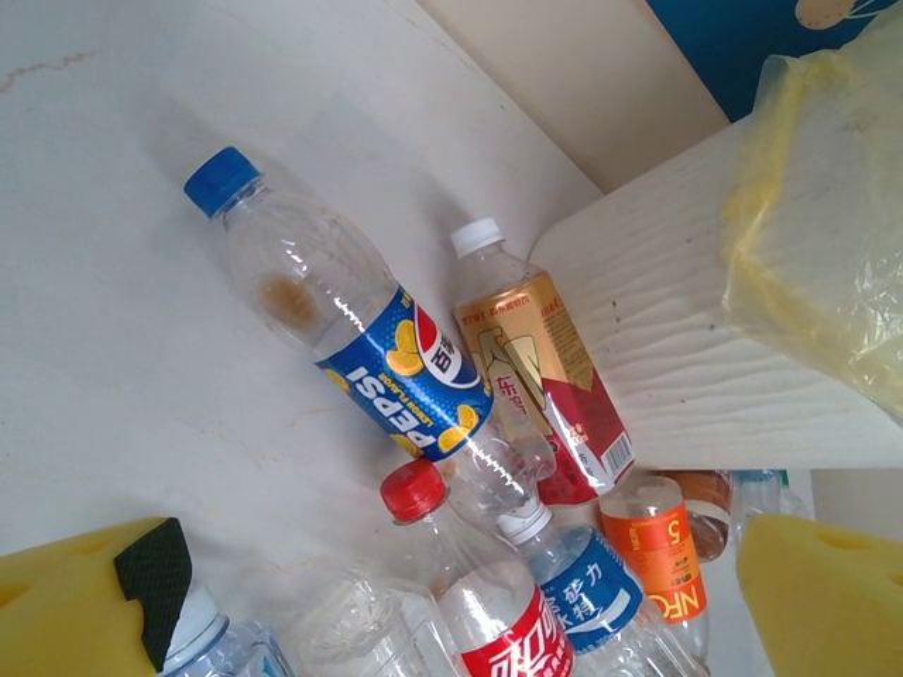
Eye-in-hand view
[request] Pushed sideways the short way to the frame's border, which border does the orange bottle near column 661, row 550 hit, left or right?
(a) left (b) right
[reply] b
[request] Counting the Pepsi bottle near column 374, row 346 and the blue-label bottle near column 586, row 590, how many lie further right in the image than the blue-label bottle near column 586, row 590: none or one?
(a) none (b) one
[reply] a
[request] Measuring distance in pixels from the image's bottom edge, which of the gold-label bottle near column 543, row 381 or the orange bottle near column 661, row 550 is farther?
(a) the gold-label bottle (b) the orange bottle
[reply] a
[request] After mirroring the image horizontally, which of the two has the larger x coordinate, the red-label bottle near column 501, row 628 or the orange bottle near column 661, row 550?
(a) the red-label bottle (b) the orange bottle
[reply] a
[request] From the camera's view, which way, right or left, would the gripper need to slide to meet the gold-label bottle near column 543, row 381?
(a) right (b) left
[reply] a
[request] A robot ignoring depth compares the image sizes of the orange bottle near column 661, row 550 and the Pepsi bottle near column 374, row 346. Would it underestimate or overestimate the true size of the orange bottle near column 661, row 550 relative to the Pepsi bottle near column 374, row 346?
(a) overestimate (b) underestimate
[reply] b
